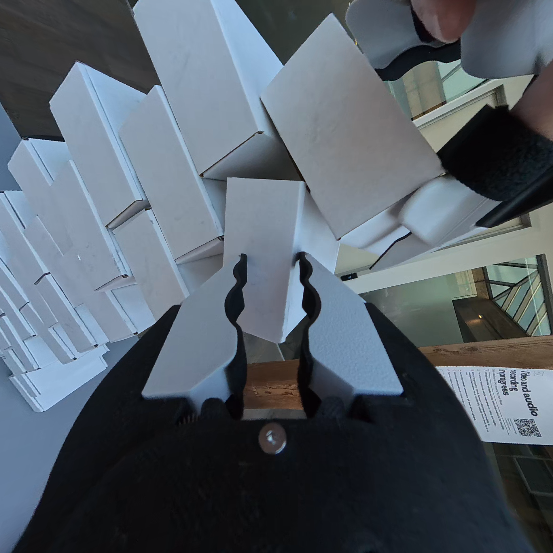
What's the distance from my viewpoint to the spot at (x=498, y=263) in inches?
69.7 inches
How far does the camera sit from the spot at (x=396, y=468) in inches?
1.8 inches
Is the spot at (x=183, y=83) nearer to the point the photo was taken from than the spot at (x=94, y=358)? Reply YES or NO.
YES
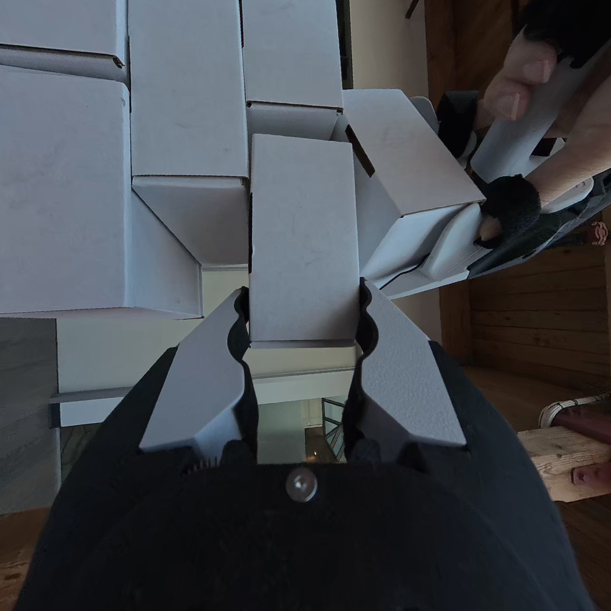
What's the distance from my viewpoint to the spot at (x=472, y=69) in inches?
90.3 inches
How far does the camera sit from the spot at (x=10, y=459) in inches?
59.9 inches
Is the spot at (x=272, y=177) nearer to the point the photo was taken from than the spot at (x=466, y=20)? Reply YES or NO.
YES
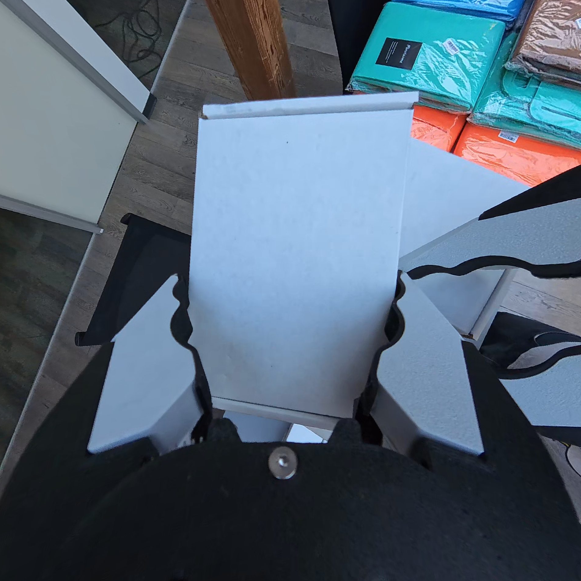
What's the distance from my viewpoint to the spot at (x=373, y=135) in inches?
4.4 inches
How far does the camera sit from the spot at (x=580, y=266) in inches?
3.6 inches
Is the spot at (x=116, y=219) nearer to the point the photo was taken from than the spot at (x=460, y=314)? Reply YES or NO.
NO
